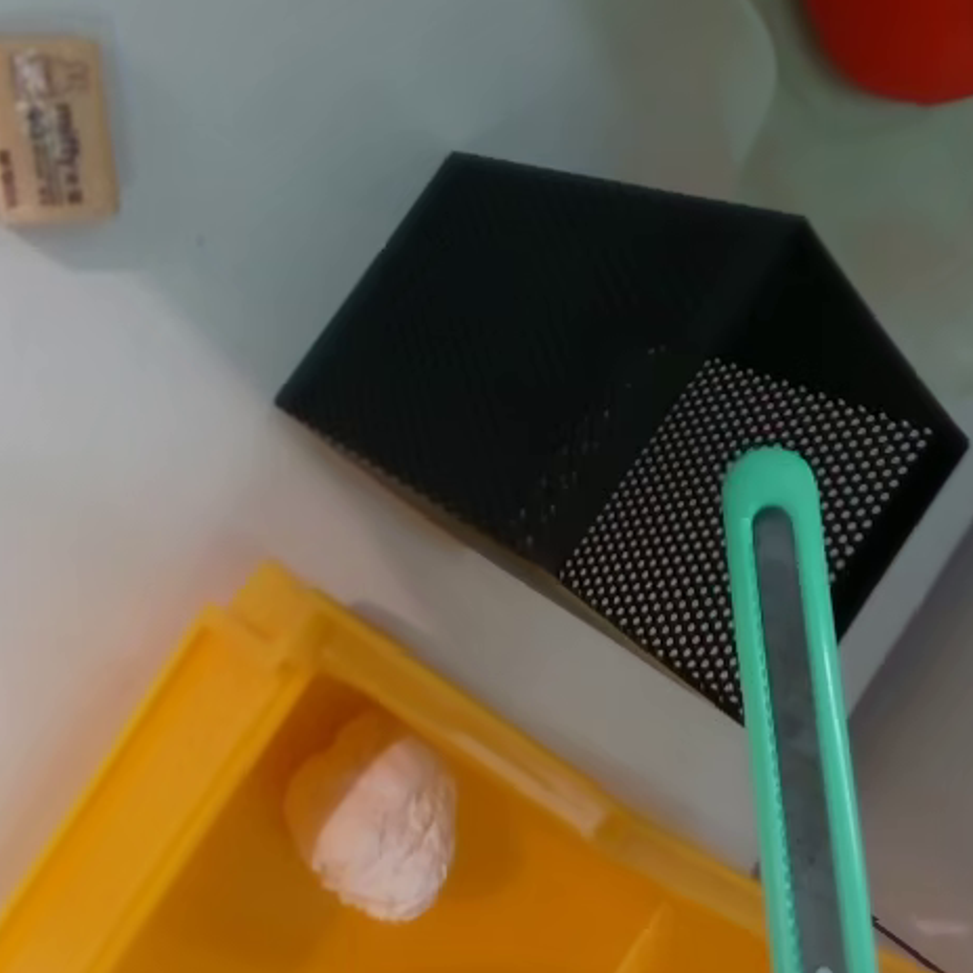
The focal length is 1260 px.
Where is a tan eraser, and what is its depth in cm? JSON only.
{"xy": [40, 84], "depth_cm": 22.7}
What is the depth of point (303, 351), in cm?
28.3
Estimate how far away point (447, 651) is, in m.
0.332
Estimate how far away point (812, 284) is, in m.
0.218
